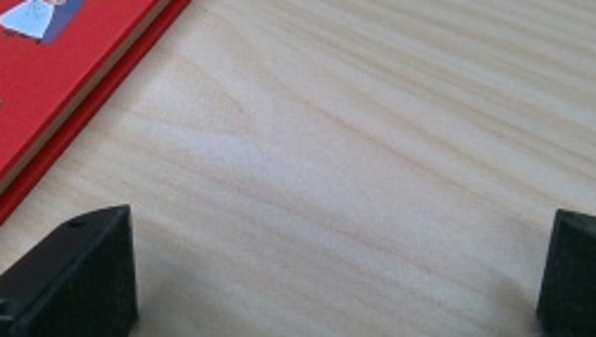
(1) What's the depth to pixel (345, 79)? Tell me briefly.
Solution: Looks like 133 mm.
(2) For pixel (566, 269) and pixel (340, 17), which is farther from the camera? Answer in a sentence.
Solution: That's pixel (340, 17).
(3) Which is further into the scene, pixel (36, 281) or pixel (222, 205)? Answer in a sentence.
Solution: Pixel (222, 205) is deeper.
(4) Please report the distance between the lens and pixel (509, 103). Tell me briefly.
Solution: Close to 130 mm.
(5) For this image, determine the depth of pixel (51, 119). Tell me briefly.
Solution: 112 mm from the camera.
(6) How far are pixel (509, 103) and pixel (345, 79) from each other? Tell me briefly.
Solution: About 41 mm, straight-line.
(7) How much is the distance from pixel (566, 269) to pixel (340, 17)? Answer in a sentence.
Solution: The distance is about 90 mm.
